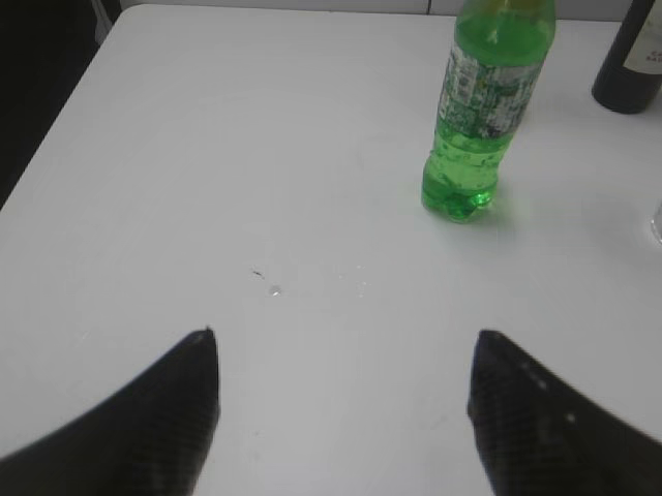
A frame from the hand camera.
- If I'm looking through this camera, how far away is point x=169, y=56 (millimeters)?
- Point x=169, y=56 sits about 586 millimeters away.
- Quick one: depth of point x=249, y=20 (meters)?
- Roughly 0.637 meters from the viewpoint.
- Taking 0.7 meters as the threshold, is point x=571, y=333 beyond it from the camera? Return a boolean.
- False
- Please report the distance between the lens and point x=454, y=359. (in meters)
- About 0.355 meters from the camera.
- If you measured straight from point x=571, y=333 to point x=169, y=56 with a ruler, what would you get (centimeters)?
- About 50.2 centimeters, straight-line.
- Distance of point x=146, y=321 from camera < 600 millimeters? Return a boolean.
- True
